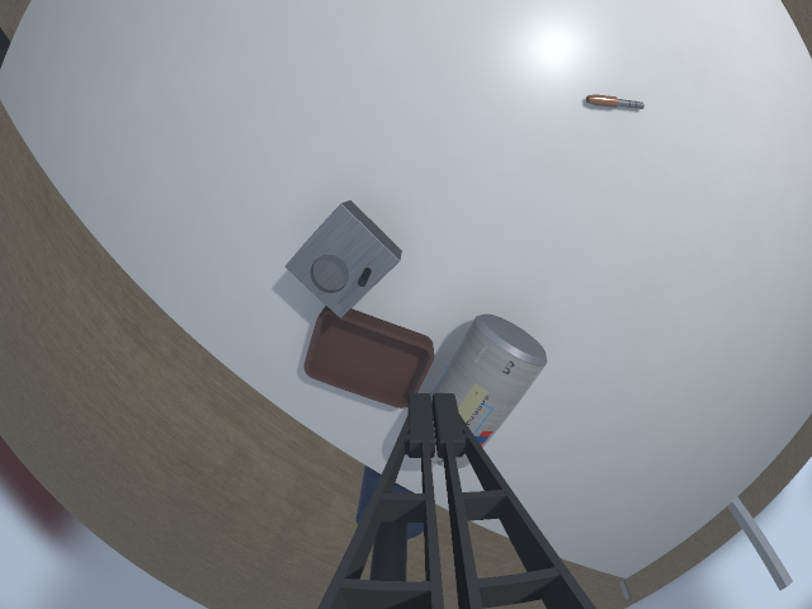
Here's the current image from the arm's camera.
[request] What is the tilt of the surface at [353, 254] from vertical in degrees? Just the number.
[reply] 90
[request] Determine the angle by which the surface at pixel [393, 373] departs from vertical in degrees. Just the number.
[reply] 90
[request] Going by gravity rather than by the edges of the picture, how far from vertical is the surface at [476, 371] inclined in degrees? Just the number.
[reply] 47
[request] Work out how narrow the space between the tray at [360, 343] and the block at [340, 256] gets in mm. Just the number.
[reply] 5
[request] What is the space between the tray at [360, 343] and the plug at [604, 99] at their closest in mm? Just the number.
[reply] 238
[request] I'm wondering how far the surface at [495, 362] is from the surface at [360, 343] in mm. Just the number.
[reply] 119
